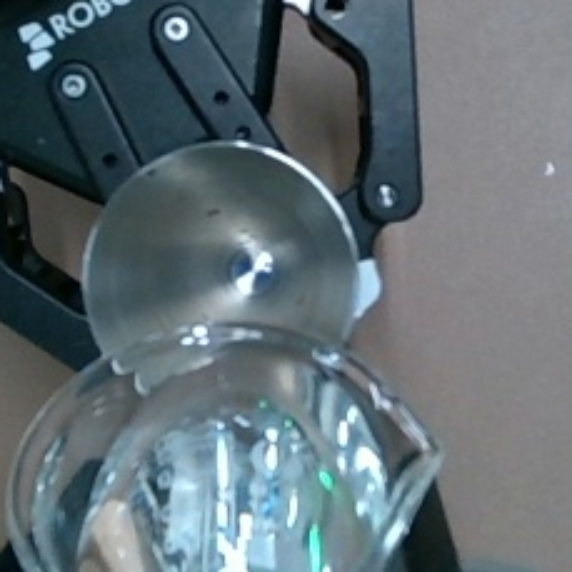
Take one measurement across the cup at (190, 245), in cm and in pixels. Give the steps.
True size ≈ 4.3 cm
Opposite edges: (88, 250), (353, 238)
Size in pixels = √((353 − 88)² + (250 − 238)²) = 265 px
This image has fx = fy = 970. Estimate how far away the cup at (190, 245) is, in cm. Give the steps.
Depth = focal length × true size ÷ size in pixels = 970 × 4.3 ÷ 265 = 15.7 cm
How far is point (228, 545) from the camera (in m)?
0.12
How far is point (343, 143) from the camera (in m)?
0.29
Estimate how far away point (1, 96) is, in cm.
16.8
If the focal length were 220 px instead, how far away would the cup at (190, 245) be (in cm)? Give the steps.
Depth = focal length × true size ÷ size in pixels = 220 × 4.3 ÷ 265 = 3.6 cm
